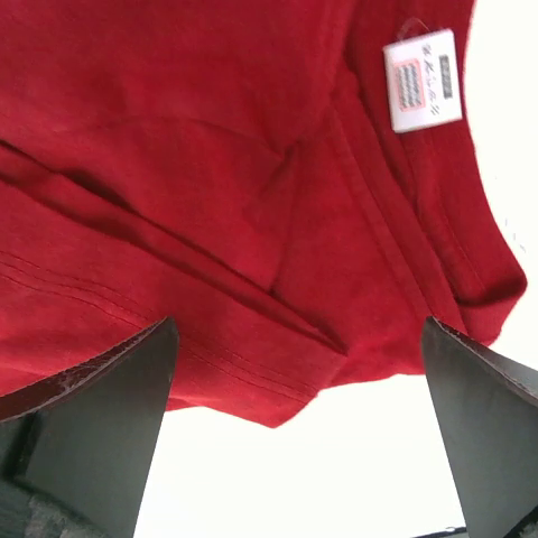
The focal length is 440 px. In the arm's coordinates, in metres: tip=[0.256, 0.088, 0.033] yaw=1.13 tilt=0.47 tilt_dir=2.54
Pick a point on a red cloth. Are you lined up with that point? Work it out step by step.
Red cloth: at (191, 161)
Spot straight below the gripper: (293, 308)
Offset right in the picture ≈ -0.032 m
Offset up in the picture ≈ 0.056 m
Picture right, in the arm's axes = (cos(yaw), sin(yaw)) = (cos(1.13), sin(1.13)) = (0.427, 0.904)
Picture up, in the arm's axes = (-sin(yaw), cos(yaw)) = (-0.904, 0.427)
Move = offset right × picture right + offset up × picture up = -0.032 × (0.427, 0.904) + 0.056 × (-0.904, 0.427) = (-0.064, -0.005) m
New position = tip + move = (0.256, 0.088) + (-0.064, -0.005) = (0.192, 0.083) m
Distance to move = √((-0.064)² + (-0.005)²) = 0.064 m
Lined up (within 0.02 m)? 0.064 ≥ 0.02, so no
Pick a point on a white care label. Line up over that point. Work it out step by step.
White care label: at (420, 64)
Spot straight below the gripper: (293, 308)
Offset right in the picture ≈ 0.040 m
Offset up in the picture ≈ 0.083 m
Picture right, in the arm's axes = (cos(yaw), sin(yaw)) = (cos(1.13), sin(1.13)) = (0.427, 0.904)
Picture up, in the arm's axes = (-sin(yaw), cos(yaw)) = (-0.904, 0.427)
Move = offset right × picture right + offset up × picture up = 0.040 × (0.427, 0.904) + 0.083 × (-0.904, 0.427) = (-0.058, 0.072) m
New position = tip + move = (0.256, 0.088) + (-0.058, 0.072) = (0.198, 0.160) m
Distance to move = √((-0.058)² + 0.072²) = 0.092 m
Already lined up (within 0.02 m)? 0.092 ≥ 0.02, so no
